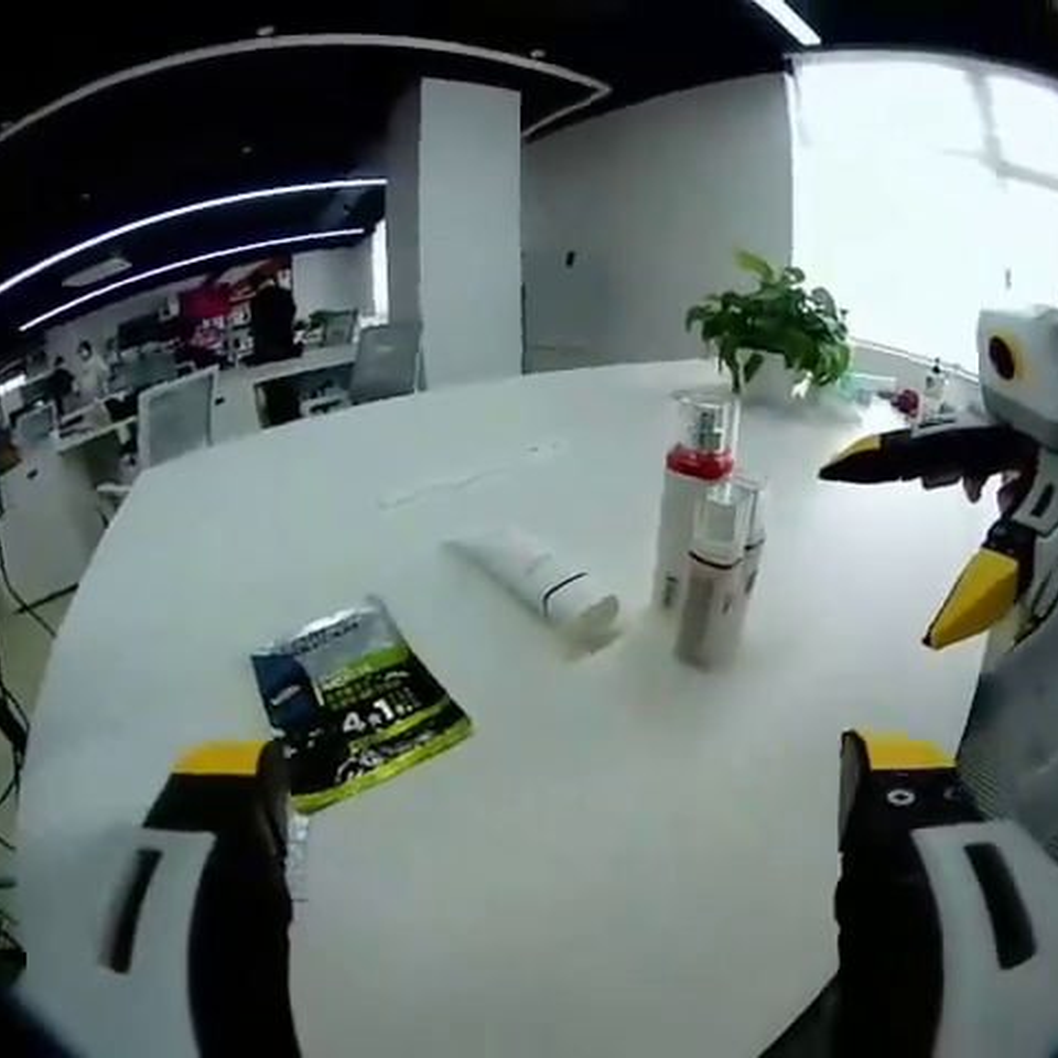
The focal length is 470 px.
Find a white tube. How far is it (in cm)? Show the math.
Pixel: (552, 585)
Edges: (525, 600), (560, 558)
Size in the image = √((560 − 525)² + (600 − 558)²) = 55 px
Actual size ≈ 4.2 cm
Depth = focal length × actual size / size in the image = 470 × 4.2 / 55 = 35.9 cm
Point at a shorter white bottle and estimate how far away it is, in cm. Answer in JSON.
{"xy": [710, 629], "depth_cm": 27.7}
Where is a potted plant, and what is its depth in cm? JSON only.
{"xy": [787, 325], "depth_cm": 84.7}
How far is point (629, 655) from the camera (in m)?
0.305
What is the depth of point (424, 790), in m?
0.211
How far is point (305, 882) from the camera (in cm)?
15.0
